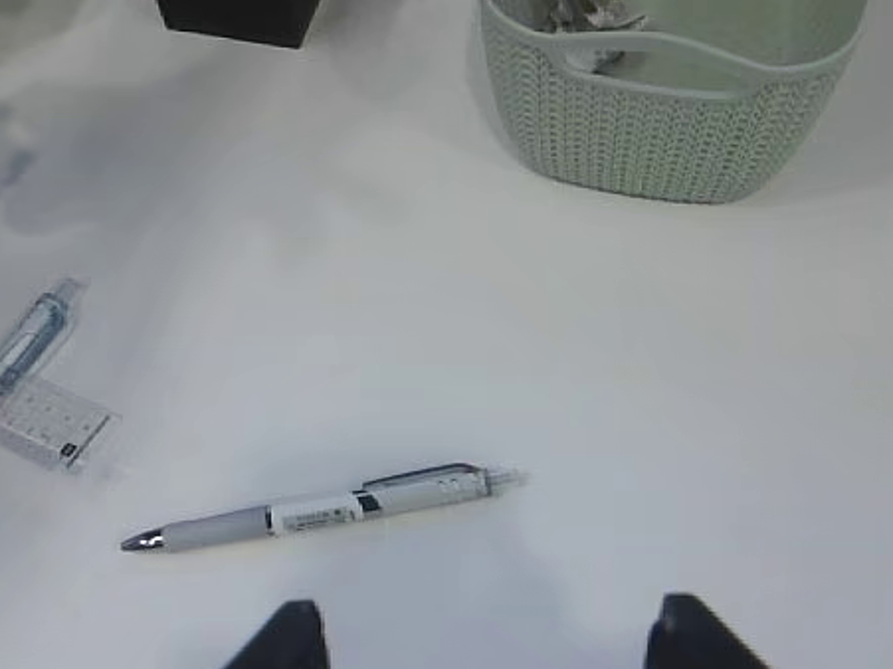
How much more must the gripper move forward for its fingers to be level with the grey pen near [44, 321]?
Estimated 29.4 centimeters.
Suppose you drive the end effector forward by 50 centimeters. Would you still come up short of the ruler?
nope
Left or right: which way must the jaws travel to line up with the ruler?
It's left for the ruler.
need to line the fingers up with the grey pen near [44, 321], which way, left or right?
Left, no doubt.
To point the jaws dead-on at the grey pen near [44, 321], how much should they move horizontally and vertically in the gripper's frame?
It's 17.7 centimeters left and 5.8 centimeters down.
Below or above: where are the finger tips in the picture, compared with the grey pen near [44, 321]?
The finger tips appear below the grey pen near [44, 321] in the picture.
